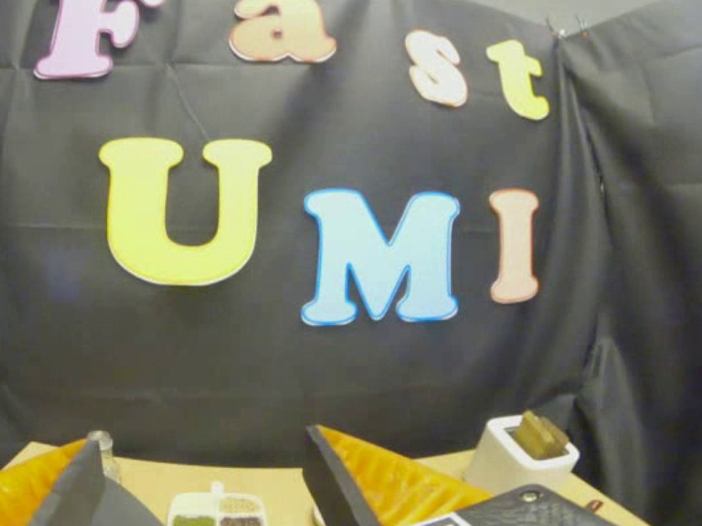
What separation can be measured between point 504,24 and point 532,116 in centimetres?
34.1

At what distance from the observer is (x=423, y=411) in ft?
3.255

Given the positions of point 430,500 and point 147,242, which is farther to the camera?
point 147,242

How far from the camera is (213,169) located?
2.704ft

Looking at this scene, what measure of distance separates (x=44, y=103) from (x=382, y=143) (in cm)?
77.5

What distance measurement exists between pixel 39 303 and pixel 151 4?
84.7 cm

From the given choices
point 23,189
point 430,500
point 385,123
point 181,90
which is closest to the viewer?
point 430,500

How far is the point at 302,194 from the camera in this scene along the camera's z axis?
892 mm

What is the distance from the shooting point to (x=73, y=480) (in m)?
0.095

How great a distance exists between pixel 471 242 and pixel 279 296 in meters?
0.485

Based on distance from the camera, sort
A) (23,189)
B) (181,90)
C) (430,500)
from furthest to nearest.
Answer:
(181,90), (23,189), (430,500)

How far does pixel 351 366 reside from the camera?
92.2 centimetres

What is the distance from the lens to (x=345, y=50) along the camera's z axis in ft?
3.027

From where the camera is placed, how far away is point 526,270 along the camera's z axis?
1.056m

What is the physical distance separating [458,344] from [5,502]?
3.341ft

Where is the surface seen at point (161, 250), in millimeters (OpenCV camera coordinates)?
(-372, -27, 775)

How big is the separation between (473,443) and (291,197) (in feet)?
2.916

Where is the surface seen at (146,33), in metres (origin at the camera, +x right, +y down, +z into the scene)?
(-0.427, -0.610, 0.757)

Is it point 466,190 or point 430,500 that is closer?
point 430,500

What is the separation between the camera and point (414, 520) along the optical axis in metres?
0.089

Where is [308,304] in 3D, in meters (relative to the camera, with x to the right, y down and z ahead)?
(-0.087, 0.100, 0.891)

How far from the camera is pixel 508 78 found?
102.3cm

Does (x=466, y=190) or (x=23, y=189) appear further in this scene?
(x=466, y=190)
